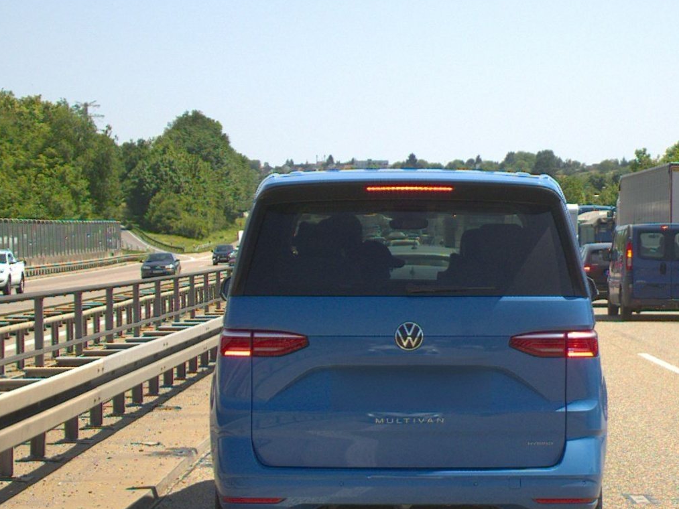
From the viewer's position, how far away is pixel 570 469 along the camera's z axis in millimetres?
10362

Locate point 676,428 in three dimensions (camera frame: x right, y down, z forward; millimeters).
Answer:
(2862, 1475, 19396)

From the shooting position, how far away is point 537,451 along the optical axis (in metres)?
10.4

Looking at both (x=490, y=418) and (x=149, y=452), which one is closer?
(x=490, y=418)

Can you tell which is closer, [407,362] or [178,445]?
[407,362]

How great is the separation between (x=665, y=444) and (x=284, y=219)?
8141 millimetres

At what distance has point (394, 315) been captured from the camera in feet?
34.0

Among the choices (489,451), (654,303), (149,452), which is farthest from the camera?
(654,303)

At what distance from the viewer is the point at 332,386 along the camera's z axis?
34.2ft

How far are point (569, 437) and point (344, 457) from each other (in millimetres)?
1024

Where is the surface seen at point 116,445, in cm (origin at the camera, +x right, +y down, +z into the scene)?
(-161, 137, 1665)

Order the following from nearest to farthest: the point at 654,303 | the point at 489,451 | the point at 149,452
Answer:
the point at 489,451 < the point at 149,452 < the point at 654,303

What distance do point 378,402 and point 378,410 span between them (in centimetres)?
10

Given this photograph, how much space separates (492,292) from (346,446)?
3.14 feet

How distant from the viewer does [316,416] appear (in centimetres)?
1038

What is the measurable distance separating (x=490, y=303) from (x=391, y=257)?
0.80 metres

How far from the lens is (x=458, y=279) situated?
10.6 metres

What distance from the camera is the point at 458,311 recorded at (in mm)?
10345

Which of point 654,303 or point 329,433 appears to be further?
point 654,303

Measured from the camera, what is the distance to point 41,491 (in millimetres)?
13512

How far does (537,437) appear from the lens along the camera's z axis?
408 inches

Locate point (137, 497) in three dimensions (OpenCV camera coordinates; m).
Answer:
(-1.16, 1.39, 13.22)

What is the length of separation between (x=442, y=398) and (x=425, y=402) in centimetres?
10
